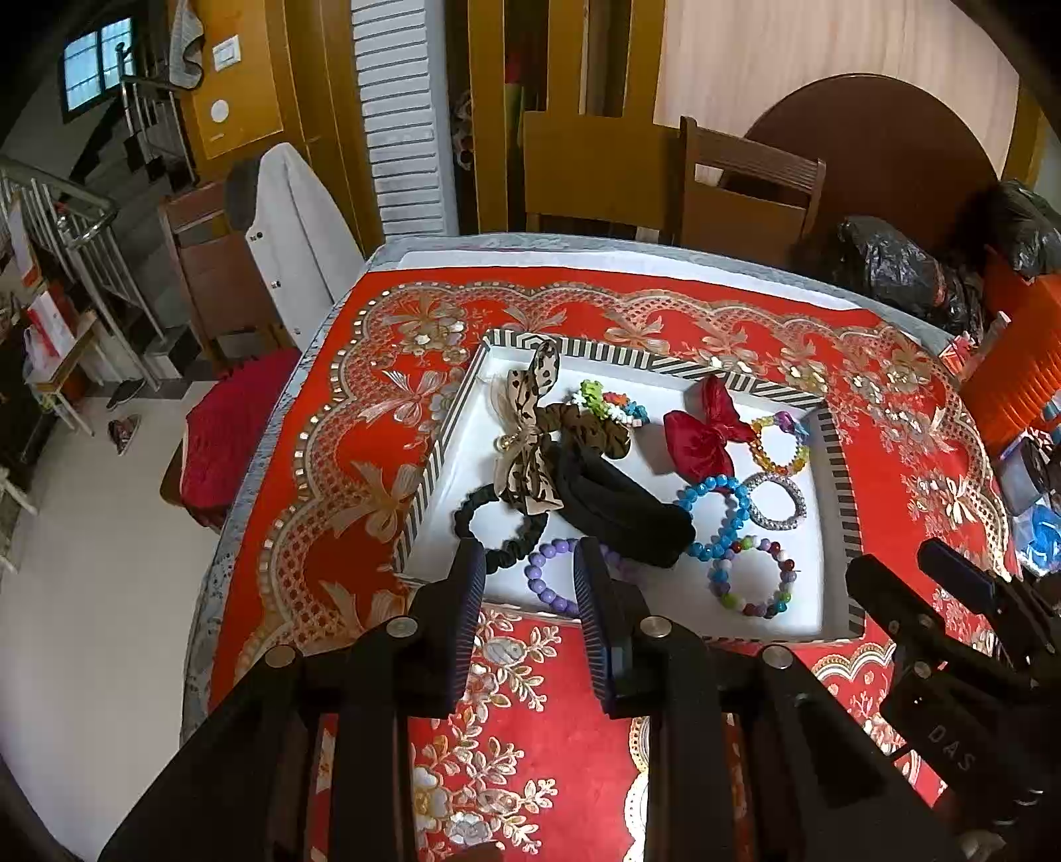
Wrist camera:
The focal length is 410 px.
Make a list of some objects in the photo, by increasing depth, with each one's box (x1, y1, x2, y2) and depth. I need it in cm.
- multicolored bead bracelet: [710, 536, 797, 619], 25.1 cm
- black scrunchie: [546, 435, 695, 568], 25.5 cm
- multicolored bead bracelet: [525, 538, 623, 617], 26.5 cm
- black scrunchie: [454, 485, 548, 574], 26.5 cm
- blue bead bracelet: [677, 474, 750, 562], 27.4 cm
- red bow hair tie: [663, 375, 755, 485], 29.4 cm
- brown scrunchie: [535, 403, 631, 459], 31.1 cm
- white striped tray: [393, 330, 865, 643], 31.4 cm
- multicolored bead bracelet: [749, 411, 810, 476], 33.6 cm
- multicolored bead bracelet: [570, 380, 650, 428], 34.4 cm
- wooden chair: [671, 117, 826, 267], 75.4 cm
- wooden chair: [523, 0, 679, 231], 76.6 cm

